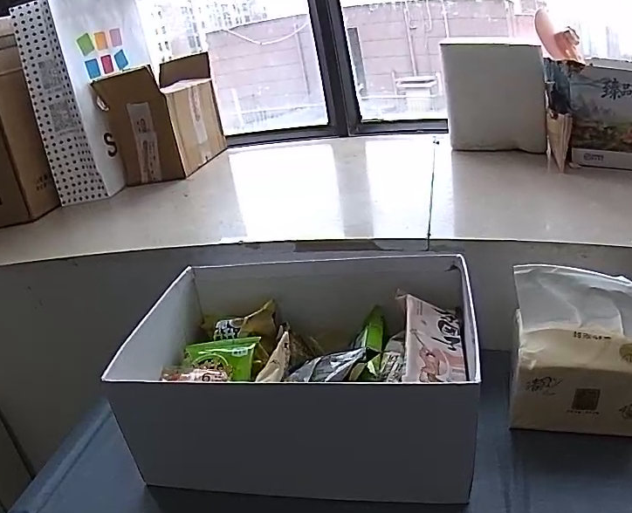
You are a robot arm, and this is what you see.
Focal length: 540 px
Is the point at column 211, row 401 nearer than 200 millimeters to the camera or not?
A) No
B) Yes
A
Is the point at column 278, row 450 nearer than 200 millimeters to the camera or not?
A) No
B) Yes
A
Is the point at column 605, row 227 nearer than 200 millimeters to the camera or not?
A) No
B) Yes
A
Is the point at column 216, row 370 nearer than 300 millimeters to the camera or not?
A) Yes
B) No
B
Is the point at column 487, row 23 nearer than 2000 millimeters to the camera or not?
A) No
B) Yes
B
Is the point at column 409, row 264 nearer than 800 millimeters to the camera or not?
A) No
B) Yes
B
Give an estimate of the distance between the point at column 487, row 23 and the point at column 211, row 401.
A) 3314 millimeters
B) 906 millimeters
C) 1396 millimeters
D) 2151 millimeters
B
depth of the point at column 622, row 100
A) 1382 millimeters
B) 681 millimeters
B
